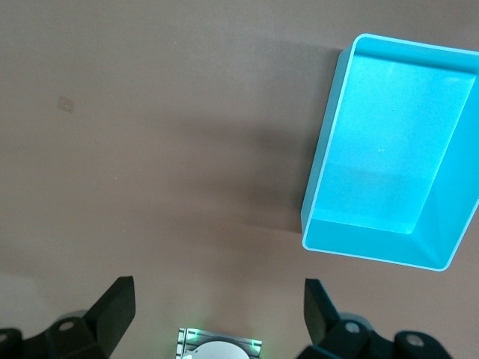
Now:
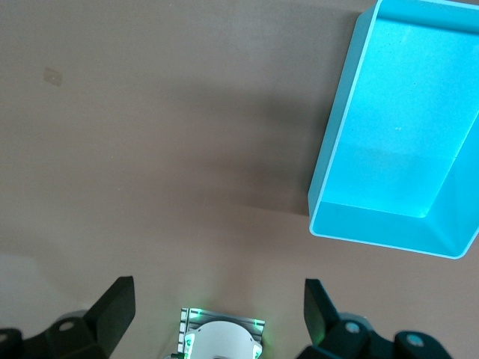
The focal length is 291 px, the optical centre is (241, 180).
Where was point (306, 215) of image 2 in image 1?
[299, 232]
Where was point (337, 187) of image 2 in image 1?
[327, 205]
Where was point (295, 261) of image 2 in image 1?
[290, 278]
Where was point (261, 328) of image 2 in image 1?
[258, 349]
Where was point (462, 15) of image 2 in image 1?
[426, 53]
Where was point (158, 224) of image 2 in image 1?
[158, 243]
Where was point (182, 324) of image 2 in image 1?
[179, 346]
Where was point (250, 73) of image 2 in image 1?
[245, 101]
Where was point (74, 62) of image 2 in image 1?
[86, 92]
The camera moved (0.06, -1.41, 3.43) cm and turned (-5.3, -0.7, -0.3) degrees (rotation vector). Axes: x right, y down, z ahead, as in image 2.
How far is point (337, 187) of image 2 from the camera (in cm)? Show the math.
Same point in image 1: (327, 205)
Lens distortion: small
Corrected for the turn = (327, 205) rotated by (5.3, 0.7, 0.3) degrees = (330, 179)
Shift in y = 179 - 187 = -8 px, too small to triangulate
Depth ~ 51.3 cm
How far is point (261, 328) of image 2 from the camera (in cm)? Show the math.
Same point in image 1: (258, 349)
Lens distortion: small
Corrected for the turn = (258, 349) rotated by (5.3, 0.7, 0.3) degrees = (260, 315)
Shift in y = 315 - 328 = -13 px
Pixels from centre = 315 - 180 = 135 px
Depth = (focal length * move down - pixels from centre * move ahead) / shift = (291 * (-1.41) - 135 * 3.43) / (-13) = (-410.31 - 463.05) / (-13) = -873.36 / (-13) = 67.2 cm
